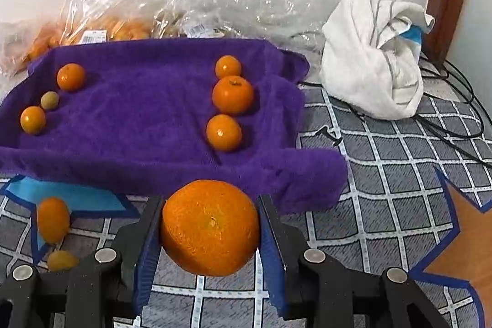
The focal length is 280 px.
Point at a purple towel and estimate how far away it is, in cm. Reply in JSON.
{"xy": [129, 134], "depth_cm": 28.8}
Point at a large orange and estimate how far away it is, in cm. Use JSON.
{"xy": [210, 229], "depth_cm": 9.5}
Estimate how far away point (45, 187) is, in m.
0.25
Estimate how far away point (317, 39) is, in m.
0.39
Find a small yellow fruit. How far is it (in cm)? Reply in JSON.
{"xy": [61, 260], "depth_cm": 17.9}
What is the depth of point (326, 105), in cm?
29.4
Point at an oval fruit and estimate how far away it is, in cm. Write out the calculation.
Position in the image: (233, 94)
Edges: (212, 95), (254, 95)
Apparent span = 254 − 212 = 42 px
True span ≈ 4.3 cm
Depth = focal length × true span ÷ apparent span = 280 × 4.3 ÷ 42 = 28.7 cm
